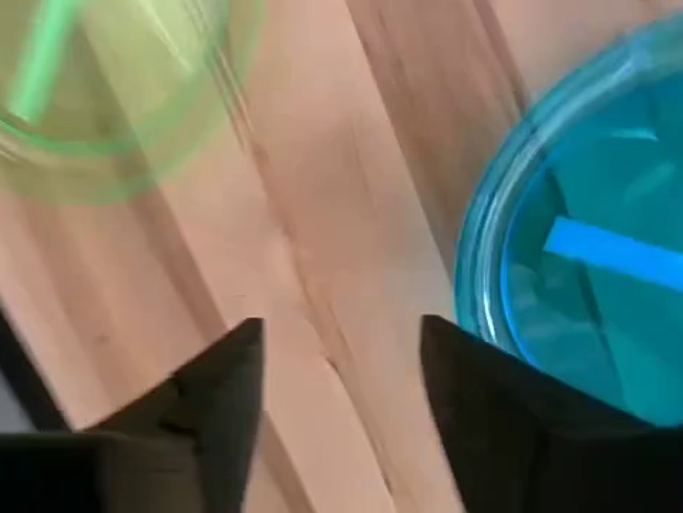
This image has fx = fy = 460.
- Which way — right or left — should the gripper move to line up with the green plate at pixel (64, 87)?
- left
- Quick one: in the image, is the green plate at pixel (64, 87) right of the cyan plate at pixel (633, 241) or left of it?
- left
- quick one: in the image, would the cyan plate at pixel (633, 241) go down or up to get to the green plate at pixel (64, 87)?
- up
